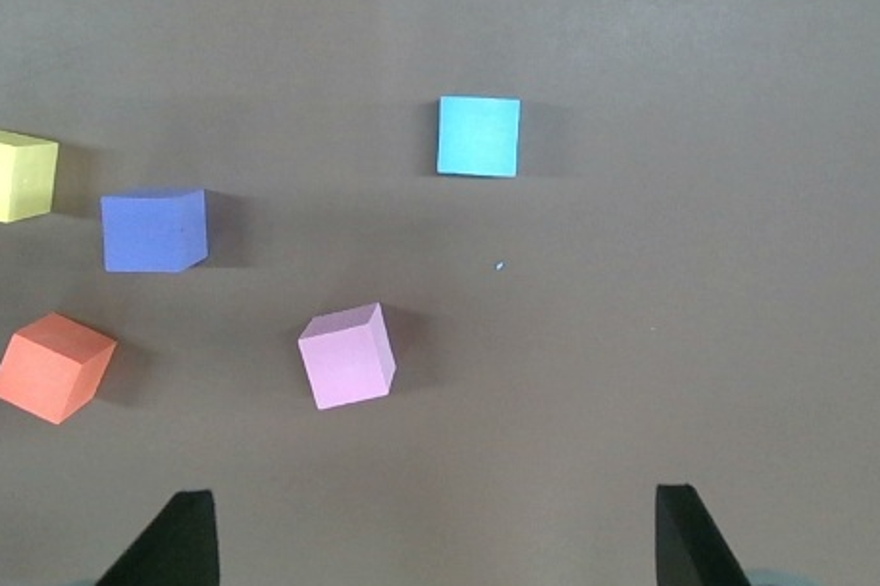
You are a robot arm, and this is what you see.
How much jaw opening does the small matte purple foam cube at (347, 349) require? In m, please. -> The small matte purple foam cube at (347, 349): about 0.07 m.
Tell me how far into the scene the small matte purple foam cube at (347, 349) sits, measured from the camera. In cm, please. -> Approximately 59 cm.
